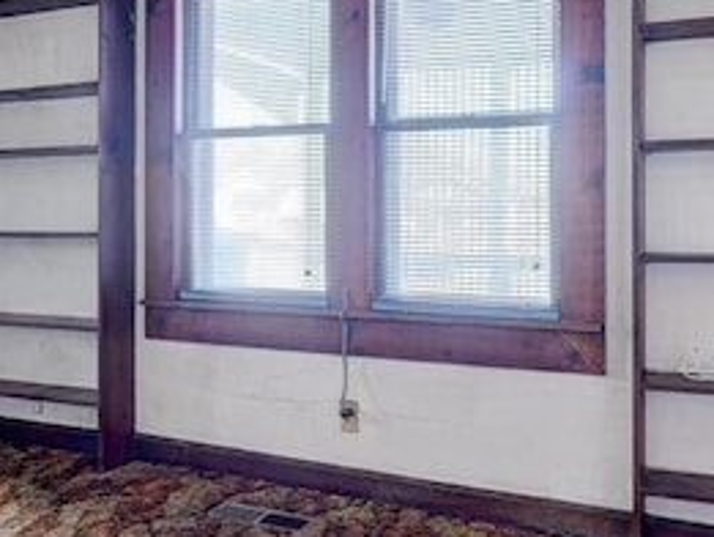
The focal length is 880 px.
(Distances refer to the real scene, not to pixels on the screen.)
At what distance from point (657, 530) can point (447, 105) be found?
1.57 m

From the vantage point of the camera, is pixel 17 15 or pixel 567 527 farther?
pixel 17 15

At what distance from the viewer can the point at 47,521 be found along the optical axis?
3154 mm

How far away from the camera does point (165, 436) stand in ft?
12.4

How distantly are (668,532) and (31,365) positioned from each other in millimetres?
2793

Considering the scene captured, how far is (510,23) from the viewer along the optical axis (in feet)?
9.87

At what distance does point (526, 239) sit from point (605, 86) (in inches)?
22.8

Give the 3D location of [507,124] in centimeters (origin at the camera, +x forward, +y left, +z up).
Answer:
(301, -52, 50)

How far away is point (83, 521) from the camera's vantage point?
3.15 meters

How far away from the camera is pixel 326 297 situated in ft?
11.2

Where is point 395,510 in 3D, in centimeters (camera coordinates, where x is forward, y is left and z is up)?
(323, -14, -86)

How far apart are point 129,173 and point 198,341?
2.47 feet

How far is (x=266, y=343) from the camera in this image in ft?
11.6

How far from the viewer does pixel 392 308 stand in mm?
3278

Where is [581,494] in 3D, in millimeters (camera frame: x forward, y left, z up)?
(2954, -747, -741)

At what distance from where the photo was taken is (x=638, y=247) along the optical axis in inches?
101

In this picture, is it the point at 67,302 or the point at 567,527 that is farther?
the point at 67,302

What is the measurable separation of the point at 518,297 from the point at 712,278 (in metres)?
0.65

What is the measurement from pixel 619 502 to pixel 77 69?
2824mm

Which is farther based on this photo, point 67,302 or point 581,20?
point 67,302

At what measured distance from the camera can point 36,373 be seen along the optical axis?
4072mm
